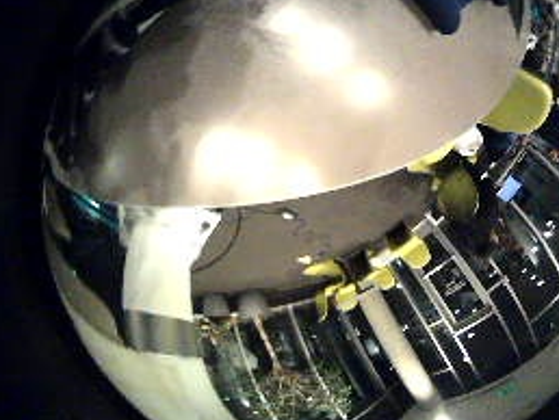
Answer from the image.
The range from the camera to the surface at (471, 260) is 1.8 m.
The surface at (406, 273) is at a depth of 3.1 m.
Comparing how far the surface at (382, 182) and the surface at (271, 178) are from the camera, the nearer is the surface at (271, 178).
The photo places the surface at (352, 230) at a depth of 1.9 m.
In this photo, of the surface at (453, 130) and the surface at (434, 256), the more distant one is the surface at (434, 256).
